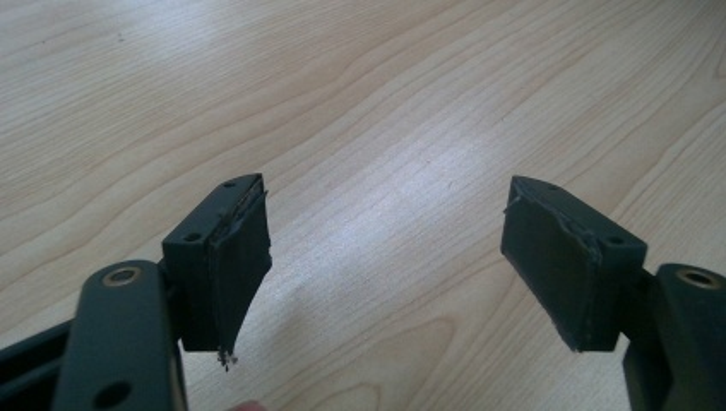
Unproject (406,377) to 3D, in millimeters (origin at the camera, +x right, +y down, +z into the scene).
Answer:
(16, 62, 133)

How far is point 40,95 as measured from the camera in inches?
6.81

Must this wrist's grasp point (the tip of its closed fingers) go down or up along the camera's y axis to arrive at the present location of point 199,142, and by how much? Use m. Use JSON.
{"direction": "up", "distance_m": 0.024}

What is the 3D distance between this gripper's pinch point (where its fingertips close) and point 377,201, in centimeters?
5.5

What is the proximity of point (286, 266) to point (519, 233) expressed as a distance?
0.09 metres

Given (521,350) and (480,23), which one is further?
(480,23)

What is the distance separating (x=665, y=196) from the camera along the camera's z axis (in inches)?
6.88

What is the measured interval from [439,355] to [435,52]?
0.16 m

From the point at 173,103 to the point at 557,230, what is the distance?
172 mm

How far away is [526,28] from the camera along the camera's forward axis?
22.0cm

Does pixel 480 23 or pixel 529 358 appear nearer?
pixel 529 358

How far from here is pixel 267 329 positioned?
13.6 cm

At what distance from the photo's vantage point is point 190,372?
12.8 centimetres

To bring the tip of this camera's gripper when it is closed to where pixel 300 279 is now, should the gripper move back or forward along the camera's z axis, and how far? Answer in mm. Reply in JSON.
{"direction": "forward", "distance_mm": 37}

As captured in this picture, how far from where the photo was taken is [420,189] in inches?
6.55

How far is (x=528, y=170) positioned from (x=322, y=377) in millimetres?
129

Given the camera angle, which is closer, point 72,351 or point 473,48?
point 72,351

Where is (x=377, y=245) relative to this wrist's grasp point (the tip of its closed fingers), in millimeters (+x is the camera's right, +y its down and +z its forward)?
(1, 21, 46)

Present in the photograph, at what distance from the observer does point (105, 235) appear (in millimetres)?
147

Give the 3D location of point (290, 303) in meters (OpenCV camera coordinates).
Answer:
(-0.028, 0.037, 0.141)

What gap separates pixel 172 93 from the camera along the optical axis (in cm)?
17.9

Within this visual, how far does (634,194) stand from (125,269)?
0.664 ft

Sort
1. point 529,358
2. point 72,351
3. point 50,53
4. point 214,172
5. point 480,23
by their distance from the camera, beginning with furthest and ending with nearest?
point 480,23, point 50,53, point 214,172, point 529,358, point 72,351

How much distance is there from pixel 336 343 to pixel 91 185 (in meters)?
0.12

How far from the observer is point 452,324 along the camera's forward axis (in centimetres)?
14.2

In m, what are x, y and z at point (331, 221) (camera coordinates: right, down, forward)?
(-0.013, 0.007, 0.156)

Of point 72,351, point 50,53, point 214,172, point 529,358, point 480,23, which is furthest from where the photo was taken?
point 480,23
